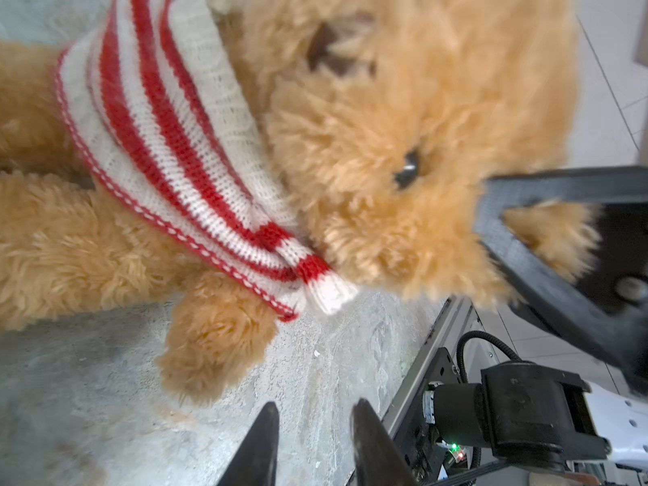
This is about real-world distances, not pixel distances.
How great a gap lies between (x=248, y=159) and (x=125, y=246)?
0.064 meters

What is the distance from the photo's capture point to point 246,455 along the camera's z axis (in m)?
0.065

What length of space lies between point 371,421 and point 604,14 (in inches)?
24.52

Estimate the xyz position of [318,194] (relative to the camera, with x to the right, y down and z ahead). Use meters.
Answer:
(-0.002, -0.014, 0.083)

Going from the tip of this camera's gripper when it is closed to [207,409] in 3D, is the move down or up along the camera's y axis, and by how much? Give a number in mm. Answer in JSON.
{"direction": "down", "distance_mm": 48}

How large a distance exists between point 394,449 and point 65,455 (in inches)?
6.44

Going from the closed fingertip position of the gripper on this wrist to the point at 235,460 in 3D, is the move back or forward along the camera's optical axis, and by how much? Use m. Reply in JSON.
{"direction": "back", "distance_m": 0.027}

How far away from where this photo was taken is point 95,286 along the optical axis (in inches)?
4.05

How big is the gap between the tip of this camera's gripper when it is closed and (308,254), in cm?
5.2

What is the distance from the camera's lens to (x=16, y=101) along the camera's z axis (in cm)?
11.1

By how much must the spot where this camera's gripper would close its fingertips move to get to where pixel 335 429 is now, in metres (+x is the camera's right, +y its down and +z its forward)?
(0.015, 0.104, 0.149)

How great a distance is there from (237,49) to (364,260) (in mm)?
71

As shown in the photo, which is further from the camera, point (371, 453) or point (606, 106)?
point (606, 106)

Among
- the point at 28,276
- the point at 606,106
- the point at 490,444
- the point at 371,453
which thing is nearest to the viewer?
the point at 371,453

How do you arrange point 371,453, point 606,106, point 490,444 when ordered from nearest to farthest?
point 371,453, point 490,444, point 606,106

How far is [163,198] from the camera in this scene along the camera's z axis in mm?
94

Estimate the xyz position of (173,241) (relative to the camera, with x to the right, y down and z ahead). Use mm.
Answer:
(-61, 0, 107)

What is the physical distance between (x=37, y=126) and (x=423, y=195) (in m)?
0.159

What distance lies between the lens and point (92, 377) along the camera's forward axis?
142mm

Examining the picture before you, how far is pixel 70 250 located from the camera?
0.324 ft

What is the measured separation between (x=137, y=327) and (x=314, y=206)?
0.150 m

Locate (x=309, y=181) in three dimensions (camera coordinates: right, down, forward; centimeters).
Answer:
(-0.5, -1.7, 8.2)

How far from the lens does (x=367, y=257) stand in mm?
90

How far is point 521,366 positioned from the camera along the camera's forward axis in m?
0.277

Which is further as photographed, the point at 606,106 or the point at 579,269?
the point at 606,106

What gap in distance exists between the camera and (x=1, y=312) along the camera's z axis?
0.090 metres

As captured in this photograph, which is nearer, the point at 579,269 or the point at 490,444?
the point at 579,269
